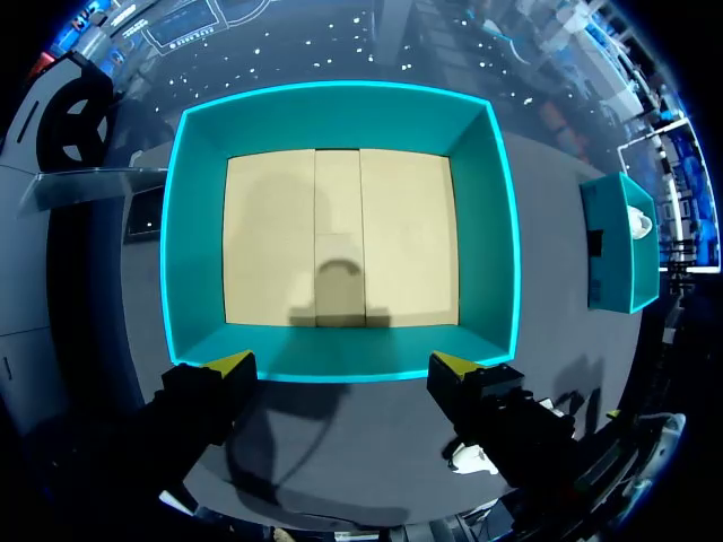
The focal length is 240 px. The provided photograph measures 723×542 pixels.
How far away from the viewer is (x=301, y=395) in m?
0.336

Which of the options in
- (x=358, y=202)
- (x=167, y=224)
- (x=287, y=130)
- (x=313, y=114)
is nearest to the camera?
(x=167, y=224)

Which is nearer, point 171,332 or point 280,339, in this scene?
point 171,332

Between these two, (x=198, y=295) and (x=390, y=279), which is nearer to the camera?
(x=198, y=295)

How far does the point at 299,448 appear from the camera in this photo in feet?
1.106

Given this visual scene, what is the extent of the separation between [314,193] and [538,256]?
1.342 feet

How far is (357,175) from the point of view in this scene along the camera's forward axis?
0.329m

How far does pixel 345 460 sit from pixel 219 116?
22.55 inches

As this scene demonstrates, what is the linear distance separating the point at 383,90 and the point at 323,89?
64 mm

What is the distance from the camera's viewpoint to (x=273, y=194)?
1.068 feet

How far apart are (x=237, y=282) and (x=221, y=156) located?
199mm

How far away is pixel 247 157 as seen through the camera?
322mm

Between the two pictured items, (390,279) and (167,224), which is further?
(390,279)

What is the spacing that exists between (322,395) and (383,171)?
0.356 metres

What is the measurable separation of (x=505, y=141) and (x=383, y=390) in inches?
19.65

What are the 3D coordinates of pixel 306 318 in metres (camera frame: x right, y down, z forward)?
(-0.066, 0.069, 0.331)

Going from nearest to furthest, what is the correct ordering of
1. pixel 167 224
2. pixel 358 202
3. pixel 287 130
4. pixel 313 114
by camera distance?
pixel 167 224, pixel 313 114, pixel 287 130, pixel 358 202

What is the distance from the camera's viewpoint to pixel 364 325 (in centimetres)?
33.3

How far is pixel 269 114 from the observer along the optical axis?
0.231m

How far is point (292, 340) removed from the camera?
0.913 feet

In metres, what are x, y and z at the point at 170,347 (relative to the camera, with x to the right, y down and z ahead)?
(-0.198, 0.083, 0.193)

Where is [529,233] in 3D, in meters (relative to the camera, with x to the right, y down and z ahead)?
(0.320, -0.068, 0.346)

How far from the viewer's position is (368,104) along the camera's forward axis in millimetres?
225
